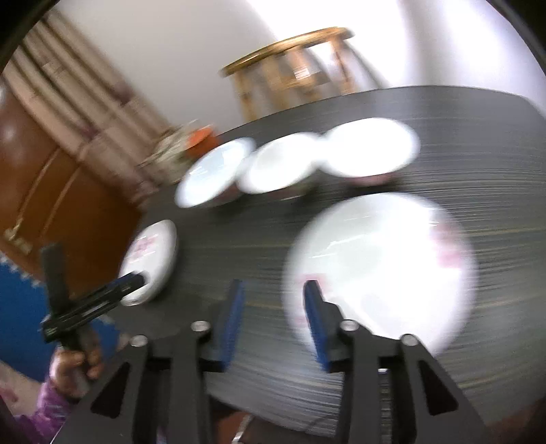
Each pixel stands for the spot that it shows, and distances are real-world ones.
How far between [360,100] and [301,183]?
0.967 feet

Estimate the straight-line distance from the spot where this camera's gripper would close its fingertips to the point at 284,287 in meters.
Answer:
0.130

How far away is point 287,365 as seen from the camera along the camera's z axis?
202mm

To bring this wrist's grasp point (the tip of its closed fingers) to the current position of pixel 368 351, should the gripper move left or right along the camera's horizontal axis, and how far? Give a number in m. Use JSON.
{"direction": "right", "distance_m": 0.038}

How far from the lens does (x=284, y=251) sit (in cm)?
28.1

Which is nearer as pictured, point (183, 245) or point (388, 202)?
point (388, 202)

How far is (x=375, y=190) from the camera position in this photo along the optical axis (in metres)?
0.256

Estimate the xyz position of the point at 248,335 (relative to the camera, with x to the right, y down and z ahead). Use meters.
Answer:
(-0.029, 0.133, 0.242)

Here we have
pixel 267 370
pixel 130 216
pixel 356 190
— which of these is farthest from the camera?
pixel 130 216

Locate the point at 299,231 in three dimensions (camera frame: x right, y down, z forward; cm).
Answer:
(3.7, -0.1, 28.5)

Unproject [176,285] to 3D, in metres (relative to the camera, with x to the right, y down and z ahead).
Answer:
(-0.178, 0.100, 0.352)

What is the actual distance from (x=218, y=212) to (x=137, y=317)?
306mm

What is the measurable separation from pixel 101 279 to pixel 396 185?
1235mm

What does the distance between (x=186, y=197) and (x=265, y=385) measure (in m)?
0.330

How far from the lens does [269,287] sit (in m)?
0.265

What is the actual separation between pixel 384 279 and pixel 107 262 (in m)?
1.174

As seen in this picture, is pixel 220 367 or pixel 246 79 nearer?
pixel 220 367

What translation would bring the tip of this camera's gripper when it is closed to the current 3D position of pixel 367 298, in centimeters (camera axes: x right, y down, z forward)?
(10.1, 3.5, 6.8)

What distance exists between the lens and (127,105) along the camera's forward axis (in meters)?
0.663

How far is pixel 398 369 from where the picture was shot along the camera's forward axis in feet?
0.202

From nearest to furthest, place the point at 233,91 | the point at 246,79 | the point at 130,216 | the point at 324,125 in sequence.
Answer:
the point at 324,125 < the point at 246,79 < the point at 233,91 < the point at 130,216

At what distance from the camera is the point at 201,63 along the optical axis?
1.774 feet

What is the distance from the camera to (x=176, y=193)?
0.538 meters

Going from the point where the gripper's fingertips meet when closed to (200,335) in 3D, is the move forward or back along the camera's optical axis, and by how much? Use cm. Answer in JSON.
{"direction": "back", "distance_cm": 5.9}

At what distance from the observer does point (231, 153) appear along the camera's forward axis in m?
0.391

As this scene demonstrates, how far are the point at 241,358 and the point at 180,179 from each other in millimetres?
507

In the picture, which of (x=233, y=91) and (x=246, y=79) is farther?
(x=233, y=91)
